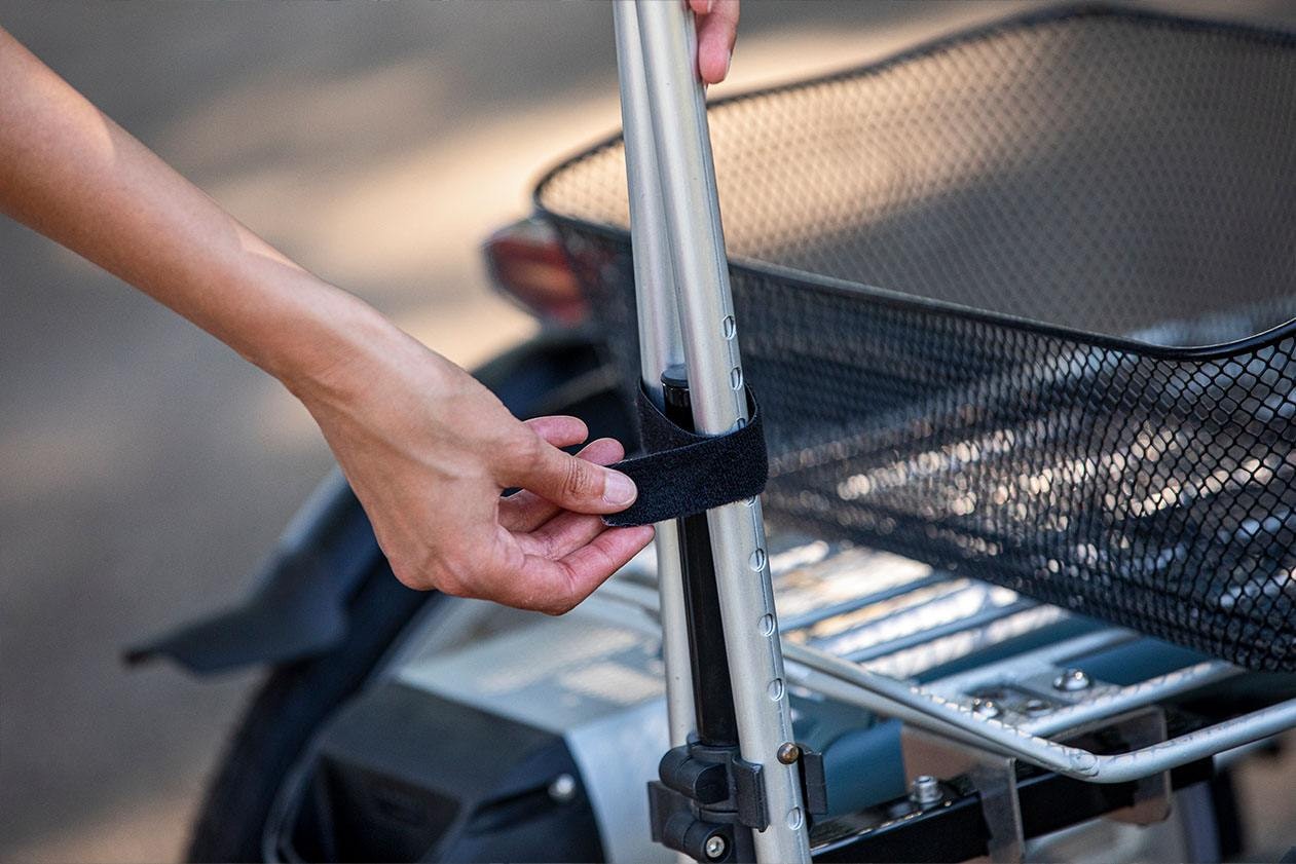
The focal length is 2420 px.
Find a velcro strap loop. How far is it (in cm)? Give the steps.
Position in the image: (691, 467)
Endpoints: (602, 517), (764, 446)
Size in the image = sqrt((764 - 602)^2 + (517 - 446)^2) = 177 px
True size ≈ 6.5 cm
Depth = focal length * true size / size in the image = 2420 * 6.5 / 177 = 88.9 cm
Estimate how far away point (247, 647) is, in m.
1.385
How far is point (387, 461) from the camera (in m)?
0.882
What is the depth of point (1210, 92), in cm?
142.5
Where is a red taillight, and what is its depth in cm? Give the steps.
Position in the image: (535, 271)
Endpoints: (500, 229), (580, 322)
Size in the image = sqrt((580 - 500)^2 + (322 - 229)^2) = 123 px
True size ≈ 8.1 cm
Depth = focal length * true size / size in the image = 2420 * 8.1 / 123 = 159.4 cm
